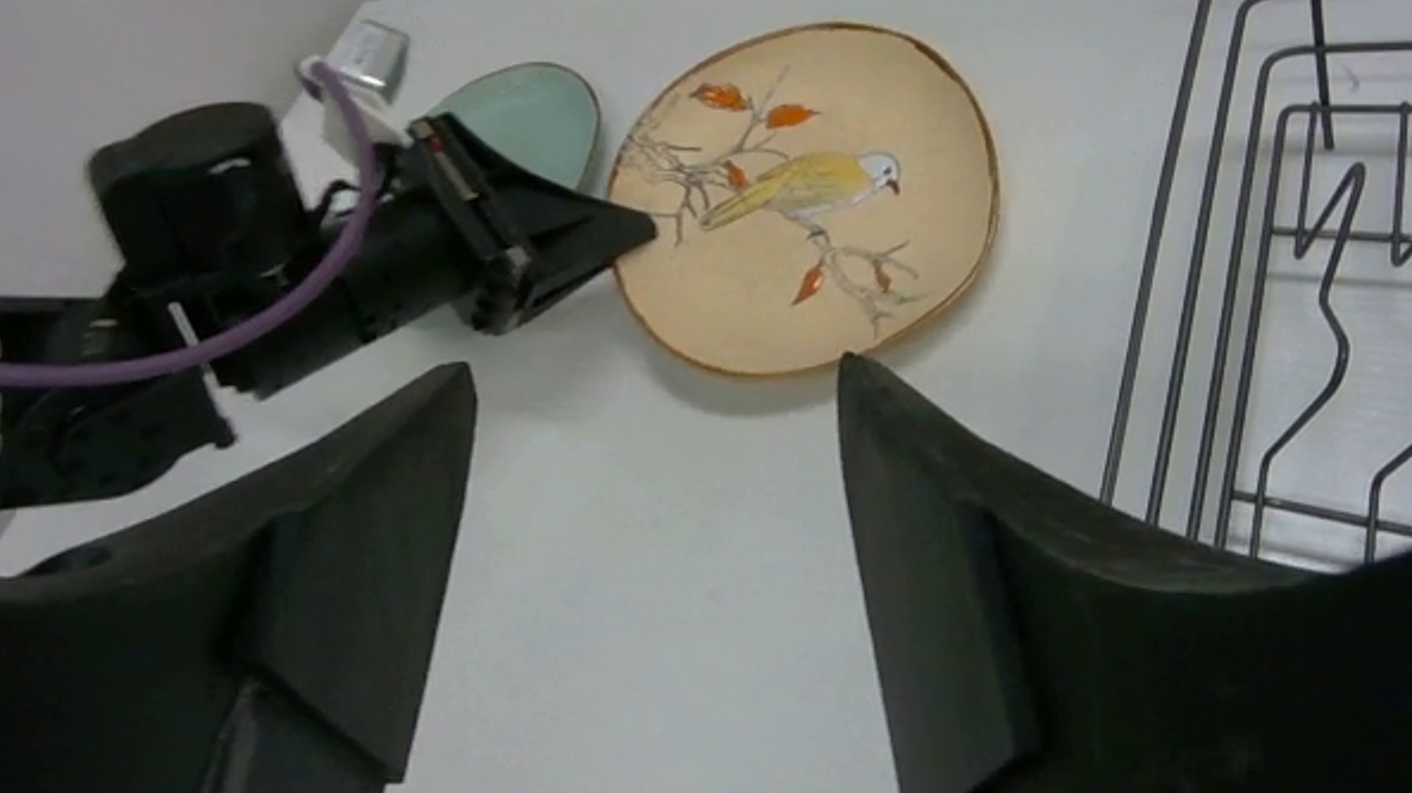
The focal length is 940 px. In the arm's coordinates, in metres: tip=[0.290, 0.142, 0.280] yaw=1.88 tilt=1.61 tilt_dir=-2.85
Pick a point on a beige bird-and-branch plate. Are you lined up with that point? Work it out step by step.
Beige bird-and-branch plate: pixel (813, 170)
Spot straight below the gripper: (1009, 763)
Error right in the image ≈ -0.029 m
Error up in the image ≈ 0.280 m
Image right, in the arm's axes = (cos(yaw), sin(yaw)) = (cos(1.88), sin(1.88)) = (-0.304, 0.953)
Image up, in the arm's axes = (-sin(yaw), cos(yaw)) = (-0.953, -0.304)
Move = error right × image right + error up × image up = -0.029 × (-0.304, 0.953) + 0.280 × (-0.953, -0.304) = (-0.258, -0.113) m
New position = tip + move = (0.290, 0.142) + (-0.258, -0.113) = (0.032, 0.029) m
Distance to move = √((-0.258)² + (-0.113)²) = 0.282 m
Lined up (within 0.02 m)? 0.282 ≥ 0.02, so no
